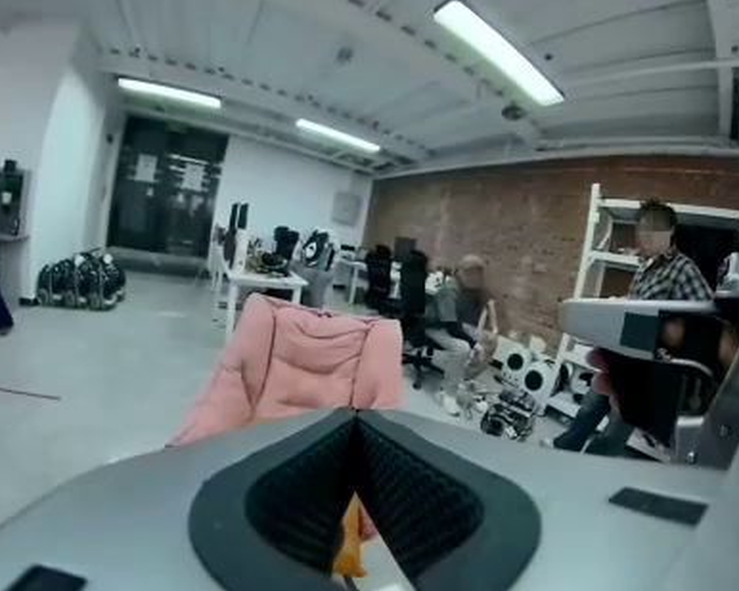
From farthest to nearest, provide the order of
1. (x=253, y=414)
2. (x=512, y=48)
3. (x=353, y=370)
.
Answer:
(x=512, y=48) > (x=353, y=370) > (x=253, y=414)

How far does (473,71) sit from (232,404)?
9.935 feet

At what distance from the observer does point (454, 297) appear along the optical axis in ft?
7.634

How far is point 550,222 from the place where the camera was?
2920 millimetres

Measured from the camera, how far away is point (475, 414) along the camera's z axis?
7.285ft

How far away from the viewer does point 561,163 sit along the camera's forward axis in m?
2.771

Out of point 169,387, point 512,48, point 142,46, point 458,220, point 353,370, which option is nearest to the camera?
point 353,370

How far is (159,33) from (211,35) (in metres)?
0.568

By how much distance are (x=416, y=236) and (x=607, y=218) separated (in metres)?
2.890

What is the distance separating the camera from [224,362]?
0.895m

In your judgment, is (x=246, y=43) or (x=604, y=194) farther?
(x=604, y=194)

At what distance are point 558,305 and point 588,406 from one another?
155.7cm

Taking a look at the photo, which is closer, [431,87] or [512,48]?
[512,48]

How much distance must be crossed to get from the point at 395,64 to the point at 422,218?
2656 millimetres

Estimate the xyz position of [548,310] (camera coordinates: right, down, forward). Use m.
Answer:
(1.963, 0.193, 2.937)

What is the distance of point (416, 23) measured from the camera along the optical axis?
64.72 inches

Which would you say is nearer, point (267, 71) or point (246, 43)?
point (246, 43)

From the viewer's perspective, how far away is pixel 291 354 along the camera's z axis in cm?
107.0

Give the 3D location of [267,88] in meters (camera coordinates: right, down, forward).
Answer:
(-1.294, -2.637, 3.033)

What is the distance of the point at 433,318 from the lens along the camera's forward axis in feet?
7.882

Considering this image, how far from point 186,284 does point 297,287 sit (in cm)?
291.1

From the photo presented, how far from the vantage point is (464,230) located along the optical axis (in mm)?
3945

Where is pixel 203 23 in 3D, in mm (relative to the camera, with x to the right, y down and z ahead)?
(-1472, -2428, 1716)
